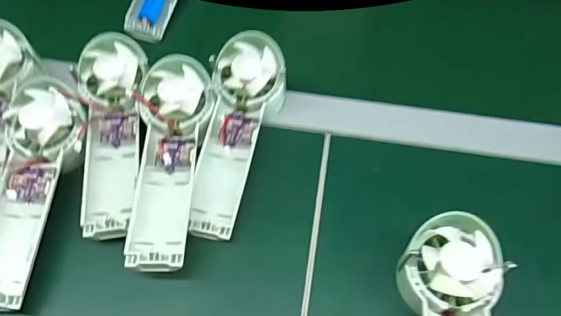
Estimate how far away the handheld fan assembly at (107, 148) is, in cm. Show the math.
Edges: (111, 31), (111, 239)
Real size ≈ 17.1 cm
Size in pixels = 239 − 31 = 208 px
Focal length ≈ 430 px
Depth = focal length × real size / size in pixels = 430 × 17.1 / 208 = 35.4 cm
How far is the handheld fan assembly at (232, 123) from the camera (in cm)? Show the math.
Edges: (253, 30), (225, 241)
Real size ≈ 17.9 cm
Size in pixels = √((253 − 225)² + (241 − 30)²) = 213 px
Depth = focal length × real size / size in pixels = 430 × 17.9 / 213 = 36.1 cm
